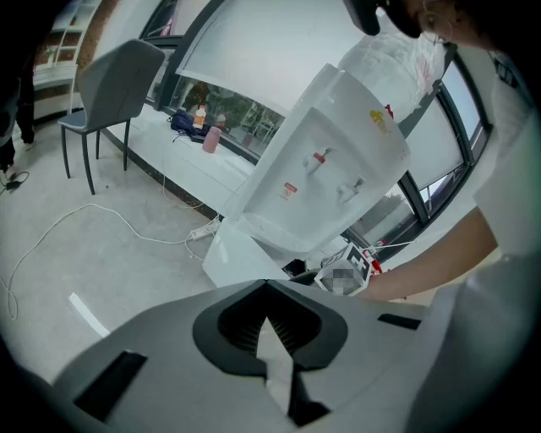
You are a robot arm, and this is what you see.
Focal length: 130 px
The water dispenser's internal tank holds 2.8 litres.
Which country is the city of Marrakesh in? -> Marrakesh is in Morocco.
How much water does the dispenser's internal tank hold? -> The dispenser's internal tank holds 2.8 litres.
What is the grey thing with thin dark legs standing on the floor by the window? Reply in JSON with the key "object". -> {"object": "chair"}
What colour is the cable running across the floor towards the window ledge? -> The cable is white.
If I'm looking through this camera, how far away is the power strip at pixel x=203, y=230 in cm? Just the number. -> 70.9
Say how far the spot at pixel x=301, y=244 is from the power strip at pixel x=203, y=230. [cm] Just the number. -> 58.5
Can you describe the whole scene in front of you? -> You are in a bright room with a pale floor and large dark-framed windows with blinds partly lowered. A water dispenser stands tilted in your view, with a person close by on the right and a seat over on the left. Several small items sit on the ledge under the window, and a cable trails across the floor.
